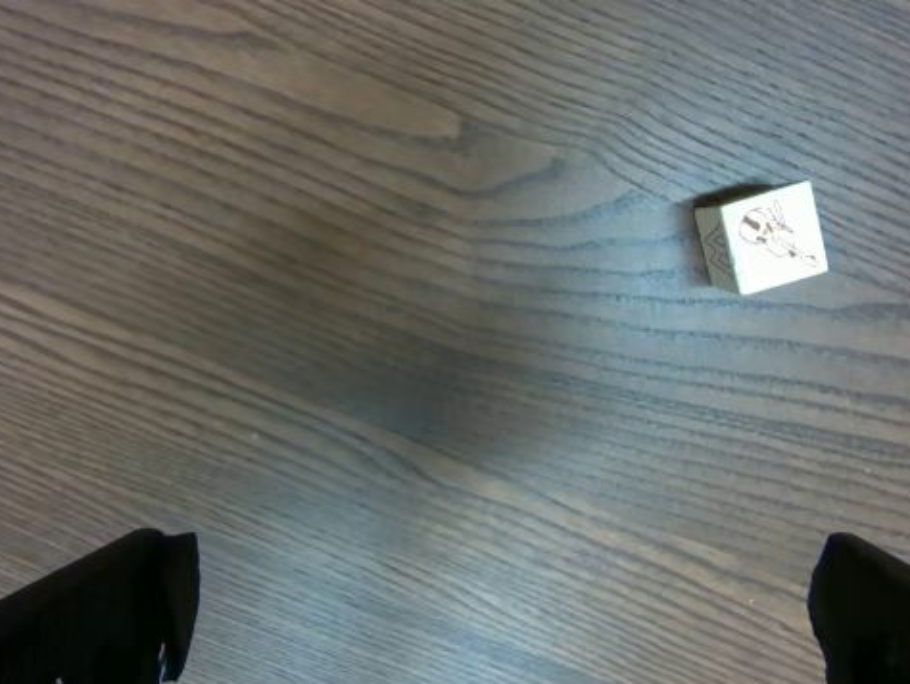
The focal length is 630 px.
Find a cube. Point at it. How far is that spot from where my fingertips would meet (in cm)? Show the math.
Where the fingertips would meet: pixel (473, 568), depth ≈ 9.5 cm
Cube: pixel (761, 237), depth ≈ 20.3 cm
Forward = object depth - fingertip depth = 20.3 - 9.5 = 10.8 cm
Right of the fingertips ≈ 9.3 cm
Down from the fingertips ≈ -7.0 cm
Straight-line distance = sqrt(forward^2 + right^2 + down^2) = sqrt(10.8^2 + 9.3^2 + (-7.0)^2) = 15.9 cm
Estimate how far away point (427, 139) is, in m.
0.229
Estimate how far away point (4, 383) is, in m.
0.251
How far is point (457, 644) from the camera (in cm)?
26.7
